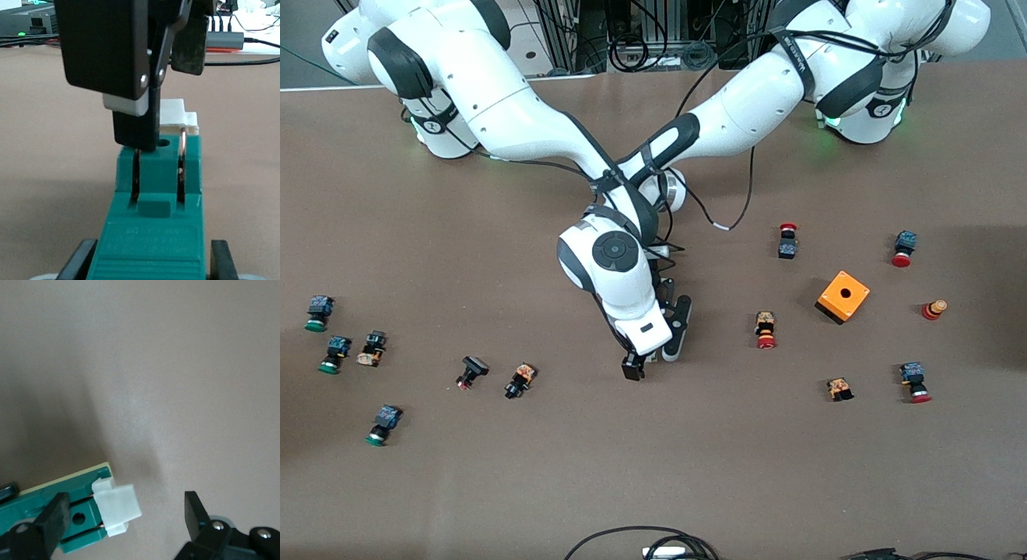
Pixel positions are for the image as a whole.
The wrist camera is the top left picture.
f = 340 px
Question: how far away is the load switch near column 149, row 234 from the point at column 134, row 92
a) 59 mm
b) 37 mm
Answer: a

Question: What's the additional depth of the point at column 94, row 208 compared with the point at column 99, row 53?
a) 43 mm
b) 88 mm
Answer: b

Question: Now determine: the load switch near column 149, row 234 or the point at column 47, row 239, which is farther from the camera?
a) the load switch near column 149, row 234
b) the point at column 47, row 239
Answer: b

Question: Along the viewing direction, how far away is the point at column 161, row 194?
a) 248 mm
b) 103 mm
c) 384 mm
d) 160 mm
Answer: d

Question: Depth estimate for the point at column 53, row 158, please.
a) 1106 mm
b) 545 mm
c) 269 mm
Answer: c

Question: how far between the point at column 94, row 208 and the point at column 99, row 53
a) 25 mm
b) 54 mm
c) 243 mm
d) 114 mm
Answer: d

